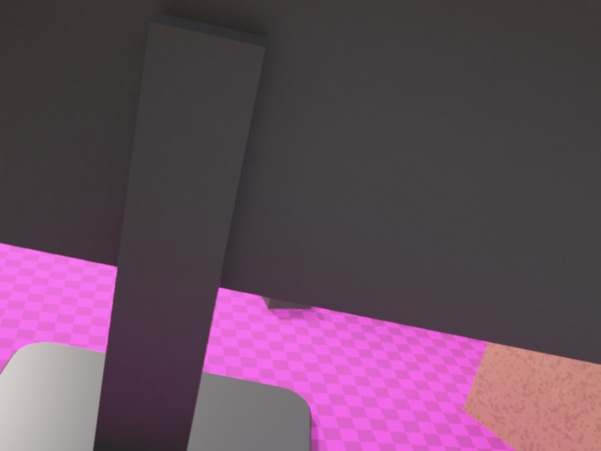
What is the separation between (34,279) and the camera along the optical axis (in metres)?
0.65

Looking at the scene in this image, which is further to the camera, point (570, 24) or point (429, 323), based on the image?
point (429, 323)

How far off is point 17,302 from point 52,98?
0.27m

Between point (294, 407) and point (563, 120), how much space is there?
284 millimetres

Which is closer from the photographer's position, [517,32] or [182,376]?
[517,32]

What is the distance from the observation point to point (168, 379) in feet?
1.42

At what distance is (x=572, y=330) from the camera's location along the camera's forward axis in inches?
17.48

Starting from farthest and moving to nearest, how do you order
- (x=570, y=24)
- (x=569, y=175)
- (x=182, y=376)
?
(x=182, y=376) > (x=569, y=175) > (x=570, y=24)

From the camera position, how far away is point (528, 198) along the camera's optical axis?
411mm

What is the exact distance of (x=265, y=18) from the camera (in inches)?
14.75

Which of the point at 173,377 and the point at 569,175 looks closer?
the point at 569,175

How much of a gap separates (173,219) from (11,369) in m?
0.21

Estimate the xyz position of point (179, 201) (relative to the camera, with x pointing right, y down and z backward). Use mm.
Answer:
(-62, -12, -387)

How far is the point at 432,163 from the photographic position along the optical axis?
0.40 m

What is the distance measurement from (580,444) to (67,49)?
431 mm

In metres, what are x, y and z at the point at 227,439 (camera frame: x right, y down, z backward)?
(-0.049, 0.143, -0.506)

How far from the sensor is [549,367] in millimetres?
548

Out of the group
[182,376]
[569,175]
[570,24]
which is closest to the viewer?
[570,24]

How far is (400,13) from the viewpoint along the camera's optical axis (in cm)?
37.2

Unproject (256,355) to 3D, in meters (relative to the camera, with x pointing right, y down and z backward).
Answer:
(-0.036, 0.106, -0.618)

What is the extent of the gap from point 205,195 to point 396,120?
10.7 cm

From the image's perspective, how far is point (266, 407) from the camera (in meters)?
0.55

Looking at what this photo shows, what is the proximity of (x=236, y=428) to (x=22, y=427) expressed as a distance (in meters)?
0.14
